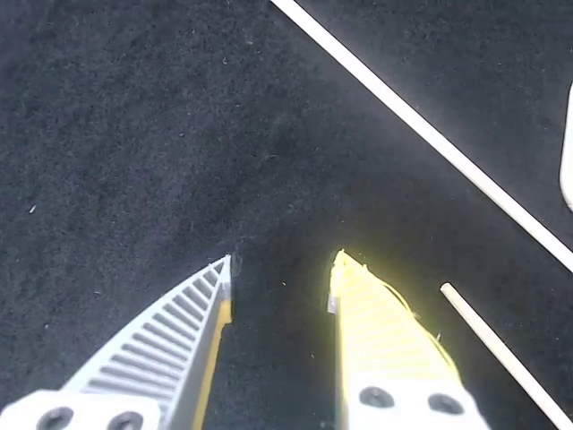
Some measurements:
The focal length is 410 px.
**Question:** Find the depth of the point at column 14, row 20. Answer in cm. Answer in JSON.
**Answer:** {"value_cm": 16.0}

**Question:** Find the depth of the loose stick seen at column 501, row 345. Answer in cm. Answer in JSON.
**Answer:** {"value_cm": 16.2}

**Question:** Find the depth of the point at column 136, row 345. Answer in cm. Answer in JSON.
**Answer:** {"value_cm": 9.0}

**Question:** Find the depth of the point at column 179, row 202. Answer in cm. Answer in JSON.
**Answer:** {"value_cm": 15.7}

